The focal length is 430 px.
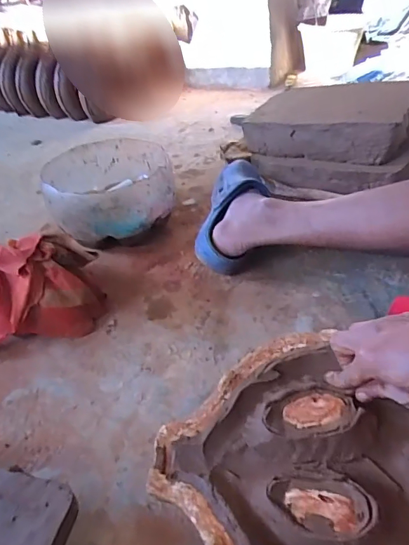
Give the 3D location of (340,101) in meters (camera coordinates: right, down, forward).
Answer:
(0.266, -0.335, 0.836)

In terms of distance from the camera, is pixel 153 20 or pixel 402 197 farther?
pixel 153 20

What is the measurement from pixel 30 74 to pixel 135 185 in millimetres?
897

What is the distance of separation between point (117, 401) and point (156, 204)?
35.5 cm

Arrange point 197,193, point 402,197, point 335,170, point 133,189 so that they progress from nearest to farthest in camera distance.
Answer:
point 402,197, point 133,189, point 335,170, point 197,193

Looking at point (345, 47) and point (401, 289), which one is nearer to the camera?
point (401, 289)

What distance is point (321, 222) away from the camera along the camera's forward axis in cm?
59.9

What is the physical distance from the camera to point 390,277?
0.650 m

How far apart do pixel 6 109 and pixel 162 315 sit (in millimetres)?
1206

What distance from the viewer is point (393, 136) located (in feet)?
2.435

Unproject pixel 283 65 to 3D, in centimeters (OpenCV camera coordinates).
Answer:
(27.4, -71.7, 148.1)

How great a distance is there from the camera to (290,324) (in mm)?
596

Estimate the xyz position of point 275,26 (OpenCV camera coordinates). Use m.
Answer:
(0.231, -0.795, 1.379)

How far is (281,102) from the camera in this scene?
0.935 m

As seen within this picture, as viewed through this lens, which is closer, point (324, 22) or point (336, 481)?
point (336, 481)

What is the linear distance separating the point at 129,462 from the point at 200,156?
783mm

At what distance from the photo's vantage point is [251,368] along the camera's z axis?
0.476m

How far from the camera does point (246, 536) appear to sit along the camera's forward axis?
35.1cm

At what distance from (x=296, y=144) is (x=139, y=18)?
0.988 m

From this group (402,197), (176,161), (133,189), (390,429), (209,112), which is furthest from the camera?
(209,112)

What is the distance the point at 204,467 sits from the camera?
1.339ft

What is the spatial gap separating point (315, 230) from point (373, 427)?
0.279m

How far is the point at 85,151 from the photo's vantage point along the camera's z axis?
859 mm
